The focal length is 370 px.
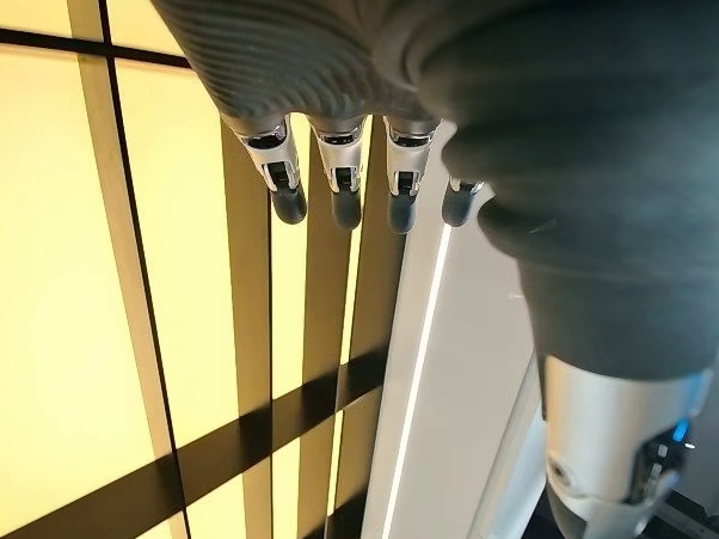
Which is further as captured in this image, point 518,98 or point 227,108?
point 227,108

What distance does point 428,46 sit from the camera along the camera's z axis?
0.198 ft

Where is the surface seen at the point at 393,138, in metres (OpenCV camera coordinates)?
(0.012, -0.048, 0.140)

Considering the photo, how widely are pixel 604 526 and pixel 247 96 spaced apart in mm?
118

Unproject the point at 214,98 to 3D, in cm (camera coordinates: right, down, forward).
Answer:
(-3.5, -4.1, 9.3)

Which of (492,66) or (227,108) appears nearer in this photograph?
(492,66)

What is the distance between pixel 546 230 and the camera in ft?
0.182

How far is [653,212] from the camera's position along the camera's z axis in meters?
0.047

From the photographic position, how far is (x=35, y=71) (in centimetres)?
25.6

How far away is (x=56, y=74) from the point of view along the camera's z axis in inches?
10.45

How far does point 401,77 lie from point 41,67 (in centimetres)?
30.7

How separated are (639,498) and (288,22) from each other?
4.10 inches

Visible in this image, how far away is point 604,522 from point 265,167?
0.138 meters

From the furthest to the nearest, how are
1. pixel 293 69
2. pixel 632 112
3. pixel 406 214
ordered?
pixel 406 214 → pixel 293 69 → pixel 632 112

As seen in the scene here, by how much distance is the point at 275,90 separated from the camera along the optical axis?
0.087m

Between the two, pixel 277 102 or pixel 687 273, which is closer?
pixel 687 273

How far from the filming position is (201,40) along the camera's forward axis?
0.073m

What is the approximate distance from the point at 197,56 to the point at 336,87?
0.093 feet

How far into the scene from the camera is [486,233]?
68 millimetres

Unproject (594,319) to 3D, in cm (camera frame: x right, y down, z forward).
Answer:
(3.5, 0.8, 5.5)

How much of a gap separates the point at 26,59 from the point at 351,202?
0.248m

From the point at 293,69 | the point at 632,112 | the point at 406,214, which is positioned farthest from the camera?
the point at 406,214

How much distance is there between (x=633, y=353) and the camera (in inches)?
2.15
